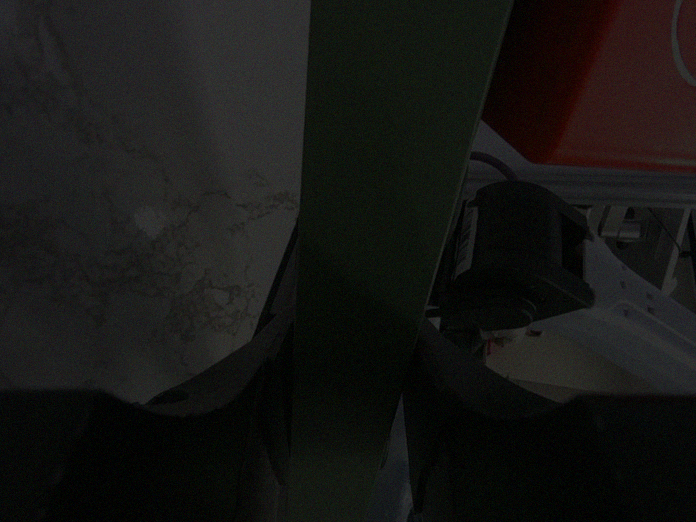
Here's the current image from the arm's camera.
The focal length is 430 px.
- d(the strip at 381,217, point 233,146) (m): 0.12
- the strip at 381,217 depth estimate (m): 0.08
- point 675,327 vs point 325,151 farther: point 675,327
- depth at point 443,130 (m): 0.07
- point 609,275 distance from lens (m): 0.27
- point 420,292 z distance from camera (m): 0.09
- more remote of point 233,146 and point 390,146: point 233,146
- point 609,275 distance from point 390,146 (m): 0.26
